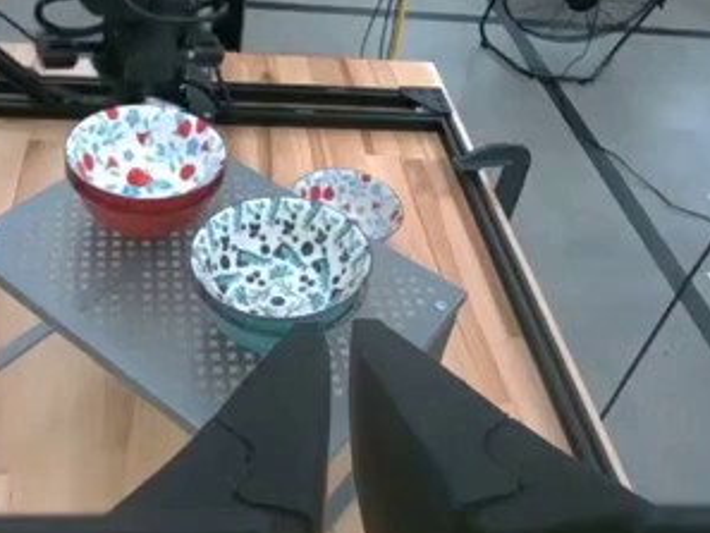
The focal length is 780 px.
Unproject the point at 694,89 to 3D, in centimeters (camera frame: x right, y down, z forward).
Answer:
(127.6, -67.6, 305.6)

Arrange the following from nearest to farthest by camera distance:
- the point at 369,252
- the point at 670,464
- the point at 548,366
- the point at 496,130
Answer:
1. the point at 369,252
2. the point at 548,366
3. the point at 670,464
4. the point at 496,130

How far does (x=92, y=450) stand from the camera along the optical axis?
0.613 metres

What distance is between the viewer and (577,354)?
6.385ft

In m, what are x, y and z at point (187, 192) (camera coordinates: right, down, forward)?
(-0.121, -0.053, 0.542)

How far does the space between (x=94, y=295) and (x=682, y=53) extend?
3.241m

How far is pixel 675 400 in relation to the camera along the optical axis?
74.94 inches

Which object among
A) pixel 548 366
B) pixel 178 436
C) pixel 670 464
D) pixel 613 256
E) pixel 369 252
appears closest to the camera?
pixel 369 252

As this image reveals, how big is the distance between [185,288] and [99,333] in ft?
0.239

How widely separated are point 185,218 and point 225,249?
0.082 meters

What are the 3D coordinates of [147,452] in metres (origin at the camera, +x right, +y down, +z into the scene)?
(-0.170, 0.151, 0.621)

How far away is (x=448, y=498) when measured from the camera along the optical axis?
6.9 cm

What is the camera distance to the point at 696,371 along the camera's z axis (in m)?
1.980

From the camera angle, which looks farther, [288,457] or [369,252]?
[369,252]

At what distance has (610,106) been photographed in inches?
112.46

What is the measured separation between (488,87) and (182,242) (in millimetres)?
2390

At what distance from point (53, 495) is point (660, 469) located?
1.481 metres

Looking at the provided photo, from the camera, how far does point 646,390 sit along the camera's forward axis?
6.251 feet

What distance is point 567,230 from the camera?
7.535 ft

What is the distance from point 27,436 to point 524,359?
46.4 centimetres

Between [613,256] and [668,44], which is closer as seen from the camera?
[613,256]

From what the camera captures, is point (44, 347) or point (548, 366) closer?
point (44, 347)

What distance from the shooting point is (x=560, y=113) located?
9.041ft
